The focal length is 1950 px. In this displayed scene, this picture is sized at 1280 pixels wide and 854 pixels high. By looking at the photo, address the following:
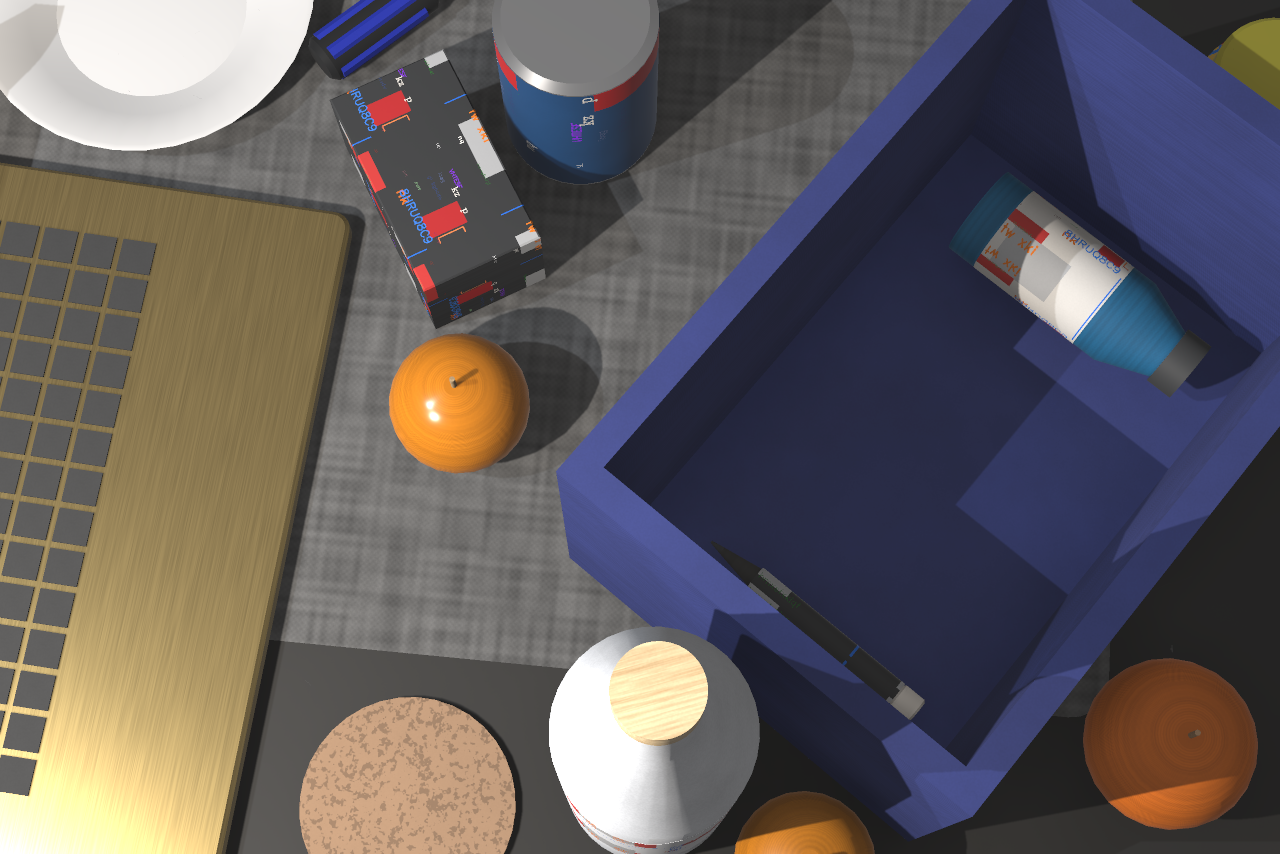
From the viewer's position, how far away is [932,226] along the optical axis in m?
0.95

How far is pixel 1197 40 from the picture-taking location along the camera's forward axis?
3.204 feet

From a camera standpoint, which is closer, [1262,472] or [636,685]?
[636,685]

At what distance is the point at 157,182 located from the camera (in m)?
0.95

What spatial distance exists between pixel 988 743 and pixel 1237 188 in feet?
0.90

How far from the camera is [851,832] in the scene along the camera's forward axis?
827mm

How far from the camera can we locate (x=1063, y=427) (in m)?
0.92

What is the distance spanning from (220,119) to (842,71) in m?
0.31

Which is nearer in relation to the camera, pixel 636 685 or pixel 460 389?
pixel 636 685

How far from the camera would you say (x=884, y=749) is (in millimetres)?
726

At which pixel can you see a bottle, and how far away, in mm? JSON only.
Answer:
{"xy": [653, 740], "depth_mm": 588}

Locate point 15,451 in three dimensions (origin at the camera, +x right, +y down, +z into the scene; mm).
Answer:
(-290, 11, 905)

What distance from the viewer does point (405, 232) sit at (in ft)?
2.91

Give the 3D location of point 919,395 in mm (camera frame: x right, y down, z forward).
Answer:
(132, -15, 925)

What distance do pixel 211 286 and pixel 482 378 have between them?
15.3cm

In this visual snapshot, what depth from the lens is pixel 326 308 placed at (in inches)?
36.42

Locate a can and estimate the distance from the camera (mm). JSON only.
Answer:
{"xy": [578, 83], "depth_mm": 849}

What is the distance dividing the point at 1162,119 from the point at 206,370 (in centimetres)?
44.6

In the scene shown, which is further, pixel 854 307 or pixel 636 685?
pixel 854 307
